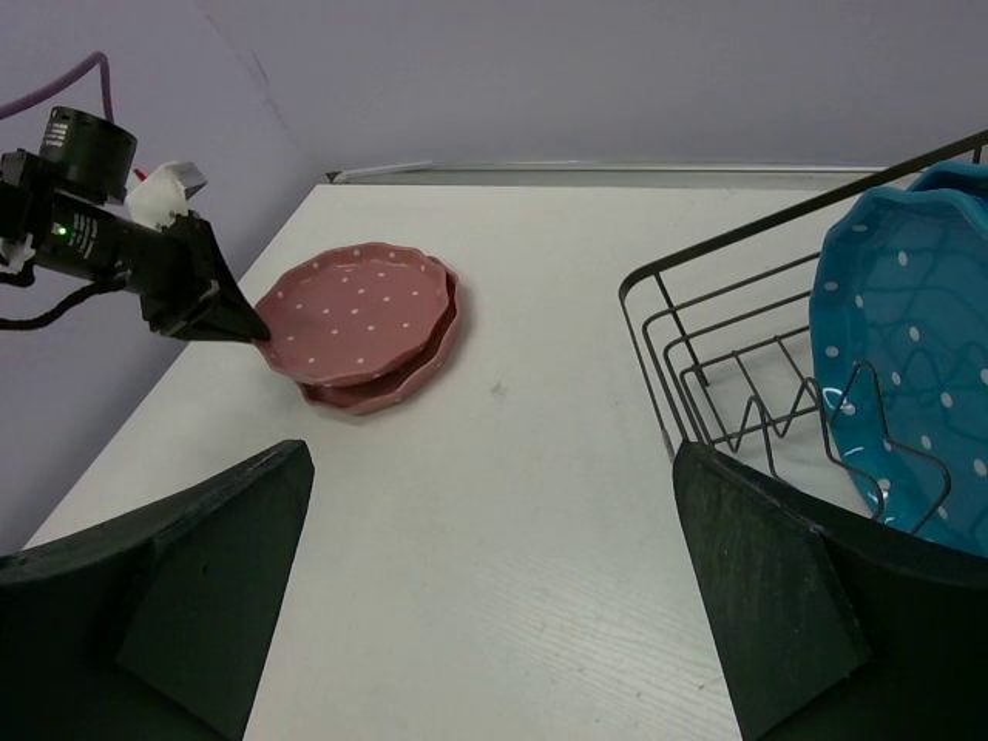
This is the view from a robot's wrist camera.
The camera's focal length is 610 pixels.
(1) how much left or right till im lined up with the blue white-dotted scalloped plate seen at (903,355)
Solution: 0.208 m to the right
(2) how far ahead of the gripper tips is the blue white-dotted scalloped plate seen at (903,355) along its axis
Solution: 0.122 m
